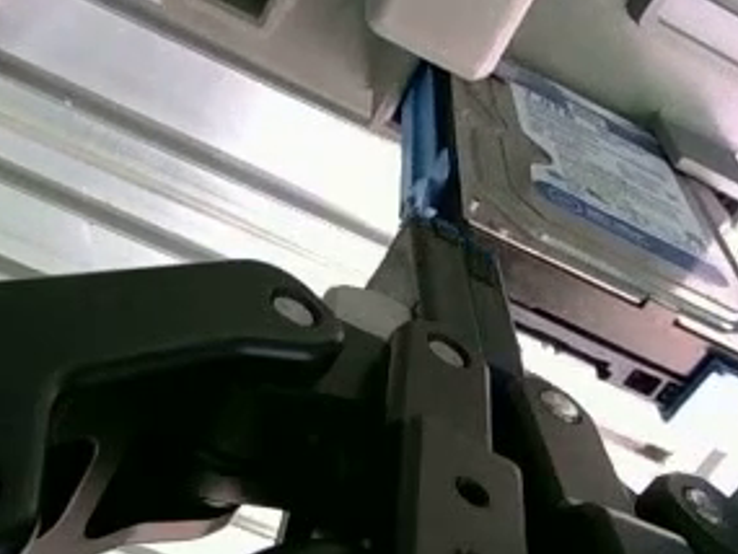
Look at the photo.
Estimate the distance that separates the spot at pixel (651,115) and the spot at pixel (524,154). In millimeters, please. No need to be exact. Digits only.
109
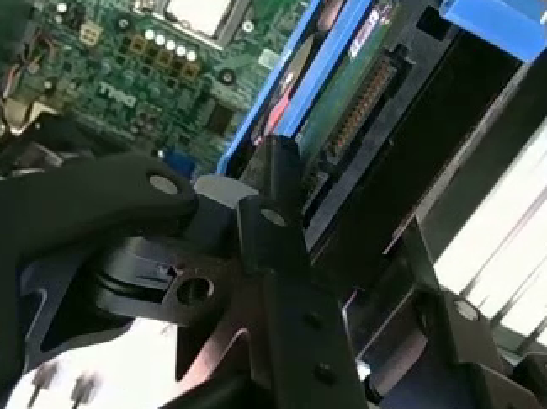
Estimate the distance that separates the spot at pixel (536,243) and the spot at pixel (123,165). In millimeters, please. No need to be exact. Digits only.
476
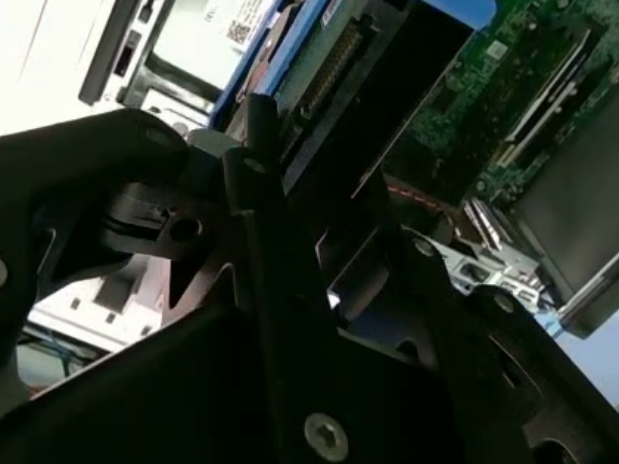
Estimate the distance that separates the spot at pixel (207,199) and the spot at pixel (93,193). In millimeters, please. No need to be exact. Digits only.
24
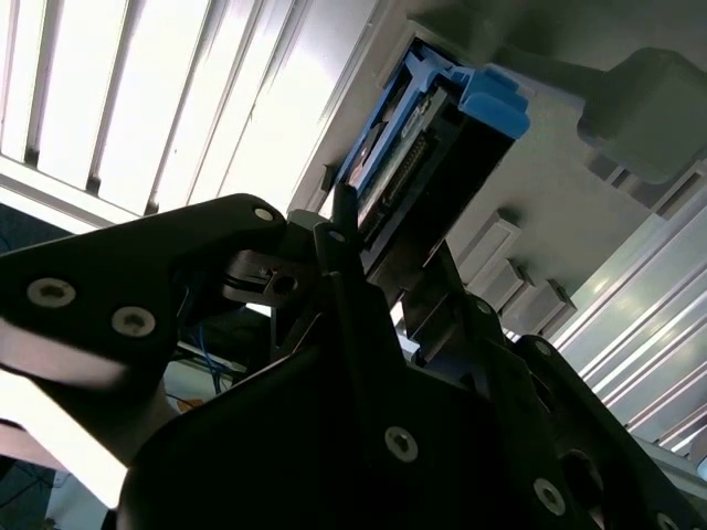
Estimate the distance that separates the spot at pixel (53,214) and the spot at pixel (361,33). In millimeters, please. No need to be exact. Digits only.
239
